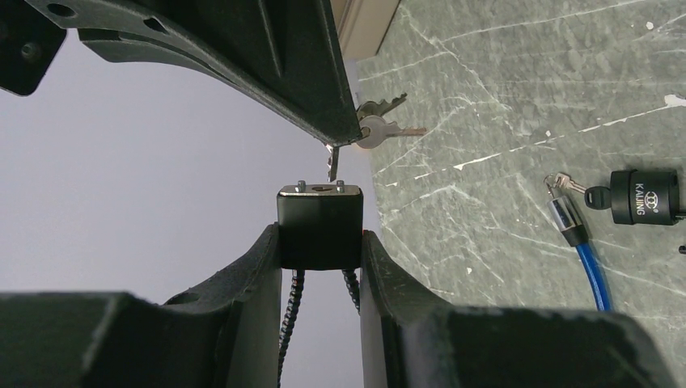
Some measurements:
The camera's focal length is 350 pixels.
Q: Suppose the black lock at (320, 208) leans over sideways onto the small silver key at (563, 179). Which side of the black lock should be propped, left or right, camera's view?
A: right
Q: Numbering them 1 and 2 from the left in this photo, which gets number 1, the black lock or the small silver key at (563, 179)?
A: the black lock
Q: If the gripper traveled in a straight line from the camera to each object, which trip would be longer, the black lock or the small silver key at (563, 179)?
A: the small silver key
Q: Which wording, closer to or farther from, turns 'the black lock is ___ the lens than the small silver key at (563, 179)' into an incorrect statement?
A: farther from
